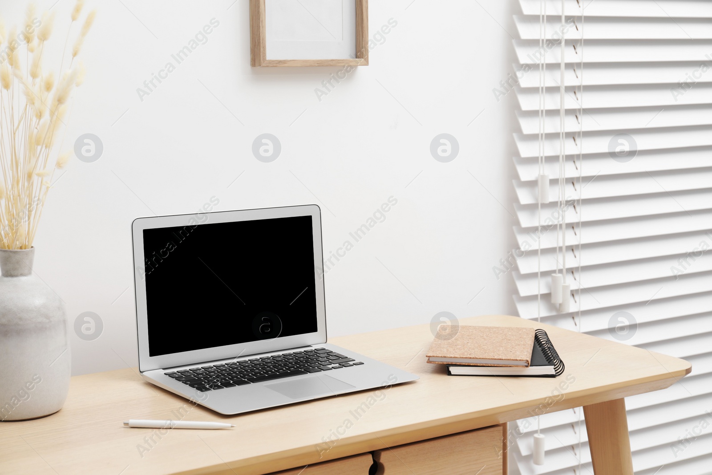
Guess how far the cork-covered notebook at pixel (481, 345) is from the lens. No need to be exact.
Answer: It's 6 ft away.
Which of these is closer to the viewer: pixel (341, 297) or the spiral-bound notebook at pixel (534, 370)?
Answer: The closer one is the spiral-bound notebook at pixel (534, 370).
Determine whether the laptop screen at pixel (228, 282) is located at a distance greater than 2.9 ft from the camera.
Answer: Yes
The laptop is how far from the camera? No need to be exact.
Answer: The camera is 6 ft from the laptop.
what depth is the white pen at
No need to be exact.
Answer: 5 ft, roughly.
Which has the lower depth value, the laptop keyboard or pixel (302, 194)?
Answer: The laptop keyboard, by the look of it.
Is pixel (423, 18) at less than 5 ft from the camera?
Answer: No
